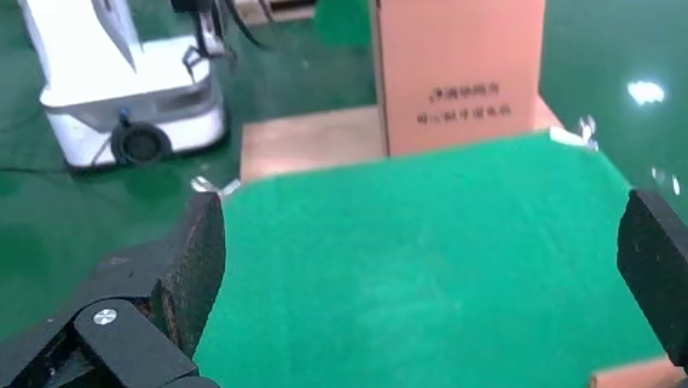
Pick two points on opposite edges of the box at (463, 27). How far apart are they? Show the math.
Actual span ≈ 35.8 cm
Edge pixels: (373, 37), (542, 19)
Span in the image = sqrt((542 - 373)^2 + (37 - 19)^2) = 170 px
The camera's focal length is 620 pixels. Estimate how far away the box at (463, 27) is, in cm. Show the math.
Depth = focal length * actual span / span in the image = 620 * 35.8 / 170 = 130.6 cm
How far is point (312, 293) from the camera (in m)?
0.726
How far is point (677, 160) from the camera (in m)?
1.793
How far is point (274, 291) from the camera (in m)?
0.729
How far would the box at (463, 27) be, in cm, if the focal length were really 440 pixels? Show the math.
Depth = focal length * actual span / span in the image = 440 * 35.8 / 170 = 92.7 cm
